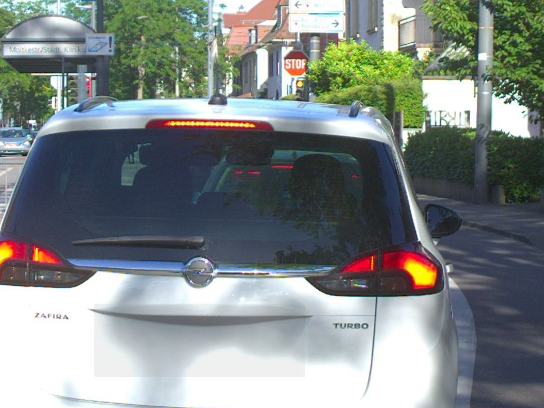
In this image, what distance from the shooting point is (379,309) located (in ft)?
20.5

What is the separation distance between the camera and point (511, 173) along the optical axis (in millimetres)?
34615

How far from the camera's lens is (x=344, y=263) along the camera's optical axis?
6.25 m

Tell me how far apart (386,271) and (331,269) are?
205mm

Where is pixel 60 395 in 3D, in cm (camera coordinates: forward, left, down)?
(635, 73, 66)

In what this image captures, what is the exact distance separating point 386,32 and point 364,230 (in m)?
64.6

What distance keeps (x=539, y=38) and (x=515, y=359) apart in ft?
75.4

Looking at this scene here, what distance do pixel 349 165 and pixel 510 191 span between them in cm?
2867

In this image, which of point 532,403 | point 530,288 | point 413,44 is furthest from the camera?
point 413,44

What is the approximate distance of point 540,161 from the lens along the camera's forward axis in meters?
34.3

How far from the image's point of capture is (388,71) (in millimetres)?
57011

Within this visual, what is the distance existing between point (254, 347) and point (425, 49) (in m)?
59.7

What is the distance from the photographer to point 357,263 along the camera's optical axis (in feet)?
20.5

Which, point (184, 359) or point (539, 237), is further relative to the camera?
point (539, 237)

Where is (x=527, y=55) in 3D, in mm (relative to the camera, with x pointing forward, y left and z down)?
(34978, -4835, -2794)

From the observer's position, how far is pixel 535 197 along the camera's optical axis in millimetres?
34484

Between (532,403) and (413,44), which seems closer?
(532,403)

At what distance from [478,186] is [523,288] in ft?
63.9

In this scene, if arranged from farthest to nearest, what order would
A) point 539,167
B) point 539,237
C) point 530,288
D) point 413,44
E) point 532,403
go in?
point 413,44 > point 539,167 > point 539,237 > point 530,288 > point 532,403

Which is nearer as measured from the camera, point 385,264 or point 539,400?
point 385,264

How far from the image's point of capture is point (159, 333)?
6386mm

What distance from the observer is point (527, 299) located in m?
17.0

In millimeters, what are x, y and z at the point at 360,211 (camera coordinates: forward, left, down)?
(6357, -304, 25)
